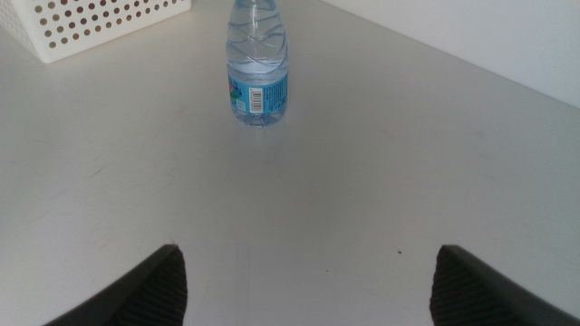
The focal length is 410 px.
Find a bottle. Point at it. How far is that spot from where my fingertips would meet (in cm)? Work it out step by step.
Where the fingertips would meet: at (309, 275), depth ≈ 11.9 cm
Bottle: at (256, 48), depth ≈ 40.2 cm
Ahead = object depth - fingertip depth = 40.2 - 11.9 = 28.3 cm
Right of the fingertips ≈ -3.4 cm
Down from the fingertips ≈ -14.6 cm
Total distance = sqrt(ahead^2 + right^2 + down^2) = sqrt(28.3^2 + (-3.4)^2 + (-14.6)^2) = 32.0 cm
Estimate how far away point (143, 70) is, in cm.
54.1
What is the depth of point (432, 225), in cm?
38.1
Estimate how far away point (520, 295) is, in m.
0.09
